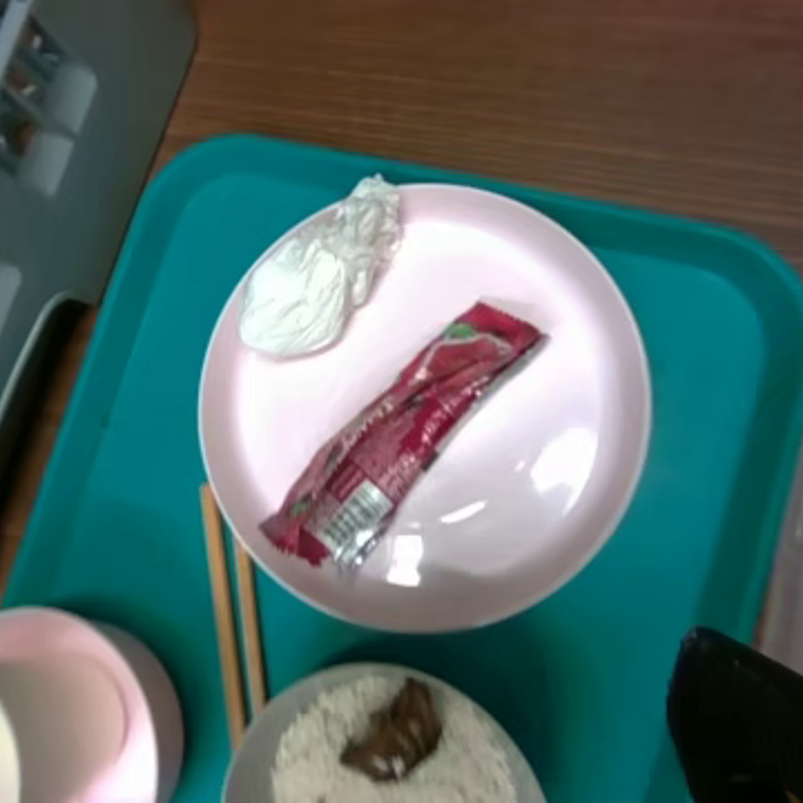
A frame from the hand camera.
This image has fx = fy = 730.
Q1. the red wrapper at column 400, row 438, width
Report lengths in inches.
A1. roughly 1.4 in

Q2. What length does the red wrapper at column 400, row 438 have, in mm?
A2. roughly 131 mm

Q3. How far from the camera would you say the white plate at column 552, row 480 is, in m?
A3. roughly 0.287 m

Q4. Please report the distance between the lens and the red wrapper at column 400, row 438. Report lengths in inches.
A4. roughly 11.6 in

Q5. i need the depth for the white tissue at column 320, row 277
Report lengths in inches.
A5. roughly 11.8 in

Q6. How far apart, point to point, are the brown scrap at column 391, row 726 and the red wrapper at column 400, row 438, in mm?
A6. roughly 109 mm

